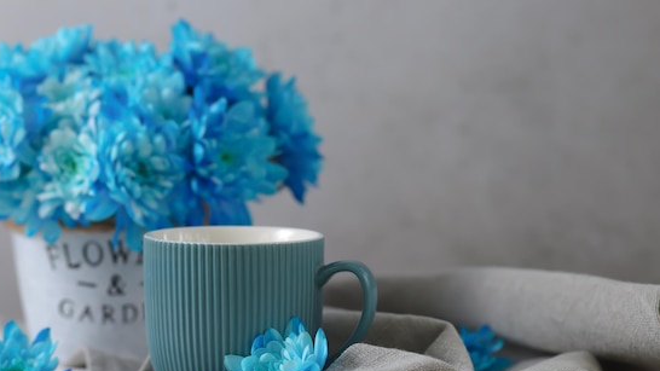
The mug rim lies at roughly 713 mm from the camera.
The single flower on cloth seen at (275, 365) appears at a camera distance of 627 mm.
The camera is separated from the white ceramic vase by 760 mm.
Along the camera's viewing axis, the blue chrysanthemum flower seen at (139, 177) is 707 mm out.
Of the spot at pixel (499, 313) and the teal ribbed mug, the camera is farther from the spot at pixel (499, 313).
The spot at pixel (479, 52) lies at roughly 1019 mm from the camera.
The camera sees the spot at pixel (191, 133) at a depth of 724 mm.
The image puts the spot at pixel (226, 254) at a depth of 642 mm.
